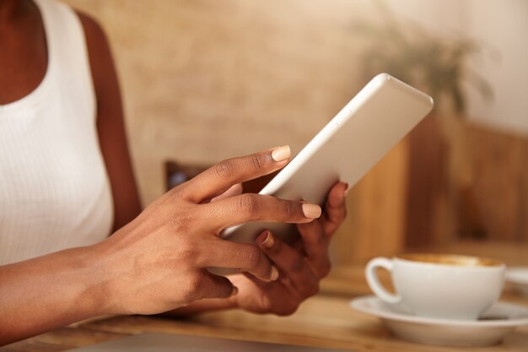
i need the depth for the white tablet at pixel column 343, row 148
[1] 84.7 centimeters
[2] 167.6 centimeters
[1]
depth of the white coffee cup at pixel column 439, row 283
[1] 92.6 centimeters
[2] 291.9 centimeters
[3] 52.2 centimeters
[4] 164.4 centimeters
[1]
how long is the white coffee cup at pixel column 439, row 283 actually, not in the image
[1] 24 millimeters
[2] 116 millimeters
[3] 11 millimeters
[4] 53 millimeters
[2]
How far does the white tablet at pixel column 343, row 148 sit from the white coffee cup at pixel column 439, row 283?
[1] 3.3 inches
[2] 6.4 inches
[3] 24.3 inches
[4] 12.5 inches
[2]
